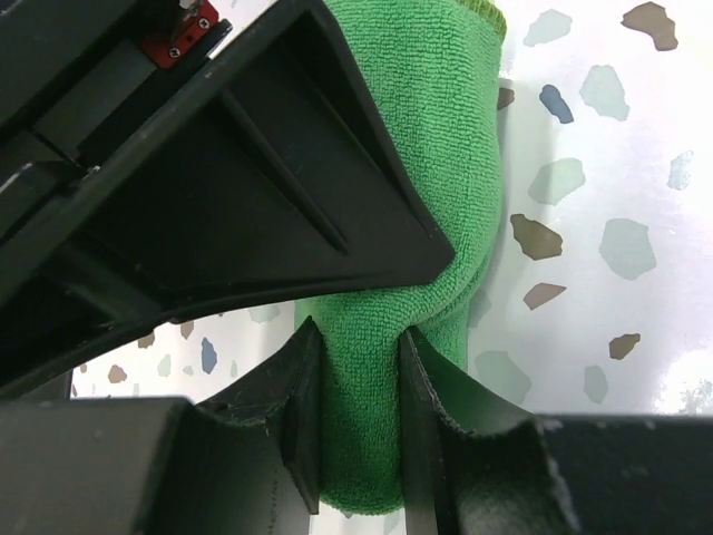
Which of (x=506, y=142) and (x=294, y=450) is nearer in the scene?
(x=294, y=450)

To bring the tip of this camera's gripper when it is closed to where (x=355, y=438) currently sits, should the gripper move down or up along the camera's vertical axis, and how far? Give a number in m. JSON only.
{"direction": "down", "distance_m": 0.028}

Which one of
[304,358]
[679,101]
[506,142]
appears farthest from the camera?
[506,142]

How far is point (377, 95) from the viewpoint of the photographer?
115 mm

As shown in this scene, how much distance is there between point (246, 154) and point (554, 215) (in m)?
0.105

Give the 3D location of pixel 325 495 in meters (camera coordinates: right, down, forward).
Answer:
(-0.011, 0.062, 0.123)

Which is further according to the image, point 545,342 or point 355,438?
point 545,342

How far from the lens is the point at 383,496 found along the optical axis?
0.403 ft

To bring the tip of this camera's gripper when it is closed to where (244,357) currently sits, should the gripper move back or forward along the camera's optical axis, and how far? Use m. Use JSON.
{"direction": "forward", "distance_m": 0.069}

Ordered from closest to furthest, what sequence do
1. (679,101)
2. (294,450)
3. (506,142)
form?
(294,450) < (679,101) < (506,142)

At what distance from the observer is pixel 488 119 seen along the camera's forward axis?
12.5 cm

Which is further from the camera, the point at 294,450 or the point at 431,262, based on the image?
the point at 431,262

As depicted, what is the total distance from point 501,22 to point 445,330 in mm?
98

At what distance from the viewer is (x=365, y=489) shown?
0.122m

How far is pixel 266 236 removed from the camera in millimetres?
96

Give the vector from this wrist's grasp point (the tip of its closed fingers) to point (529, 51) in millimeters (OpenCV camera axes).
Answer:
(59, -97, 4)

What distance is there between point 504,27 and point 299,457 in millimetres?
139

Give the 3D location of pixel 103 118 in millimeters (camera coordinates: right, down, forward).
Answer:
(-57, -34, 94)

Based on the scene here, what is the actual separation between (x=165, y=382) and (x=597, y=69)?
25.5 cm

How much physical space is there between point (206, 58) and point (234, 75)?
0.122ft

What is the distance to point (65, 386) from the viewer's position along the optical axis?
30.9 cm

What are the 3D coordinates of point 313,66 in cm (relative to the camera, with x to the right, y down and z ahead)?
(-1.0, -4.1, 8.6)

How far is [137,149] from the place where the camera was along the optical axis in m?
0.068

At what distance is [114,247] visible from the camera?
81 mm

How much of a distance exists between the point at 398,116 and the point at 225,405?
0.273ft

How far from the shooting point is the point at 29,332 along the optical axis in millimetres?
78

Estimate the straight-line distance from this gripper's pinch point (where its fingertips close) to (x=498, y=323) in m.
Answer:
0.049
